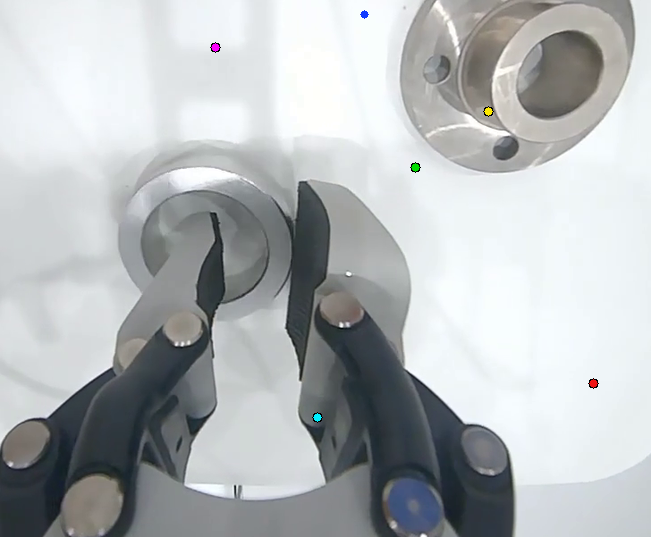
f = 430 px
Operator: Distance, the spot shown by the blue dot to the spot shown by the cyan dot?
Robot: About 3.7 inches, straight-line.
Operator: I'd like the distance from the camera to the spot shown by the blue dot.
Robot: Close to 4.1 inches.
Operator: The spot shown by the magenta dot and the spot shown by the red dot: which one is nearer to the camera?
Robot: The spot shown by the magenta dot is closer.
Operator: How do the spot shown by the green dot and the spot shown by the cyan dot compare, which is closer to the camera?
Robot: Pretty sure it's the spot shown by the cyan dot.
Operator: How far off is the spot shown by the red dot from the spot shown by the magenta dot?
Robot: My estimate is 7.3 inches.
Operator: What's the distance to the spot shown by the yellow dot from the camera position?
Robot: It's 4.0 inches away.
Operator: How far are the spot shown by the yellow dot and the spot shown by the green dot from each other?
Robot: I'd say 1.2 inches.
